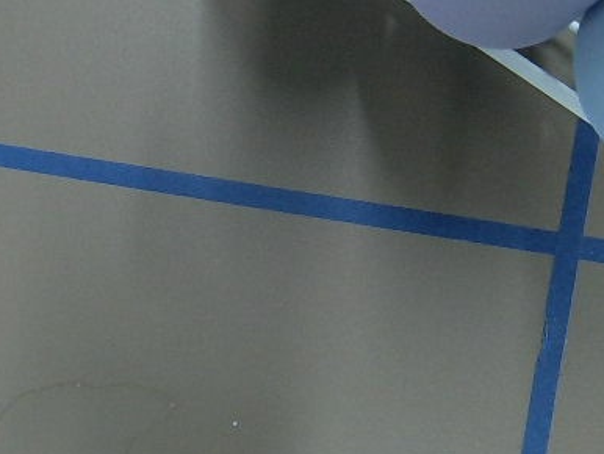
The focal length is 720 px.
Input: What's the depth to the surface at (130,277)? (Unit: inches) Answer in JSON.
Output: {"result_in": 12.1}
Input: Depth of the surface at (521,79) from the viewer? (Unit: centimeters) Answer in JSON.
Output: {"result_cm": 31.5}
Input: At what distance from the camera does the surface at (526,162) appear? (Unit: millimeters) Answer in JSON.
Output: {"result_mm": 312}
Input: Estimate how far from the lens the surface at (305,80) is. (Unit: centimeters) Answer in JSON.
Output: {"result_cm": 31.4}
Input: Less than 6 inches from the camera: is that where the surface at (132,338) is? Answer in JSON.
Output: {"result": false}
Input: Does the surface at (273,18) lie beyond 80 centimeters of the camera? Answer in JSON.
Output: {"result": false}
